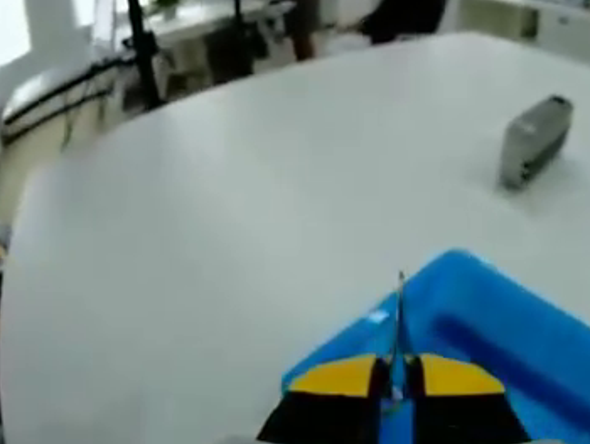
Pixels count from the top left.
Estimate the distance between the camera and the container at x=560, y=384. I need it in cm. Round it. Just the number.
14

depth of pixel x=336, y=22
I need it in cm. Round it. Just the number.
361

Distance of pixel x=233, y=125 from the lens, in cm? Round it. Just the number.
48

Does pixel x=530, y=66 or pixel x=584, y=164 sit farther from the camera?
pixel x=530, y=66

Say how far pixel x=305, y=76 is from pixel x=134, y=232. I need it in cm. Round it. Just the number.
43

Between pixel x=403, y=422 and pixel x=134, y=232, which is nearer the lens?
pixel x=403, y=422

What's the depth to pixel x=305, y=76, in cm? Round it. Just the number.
61

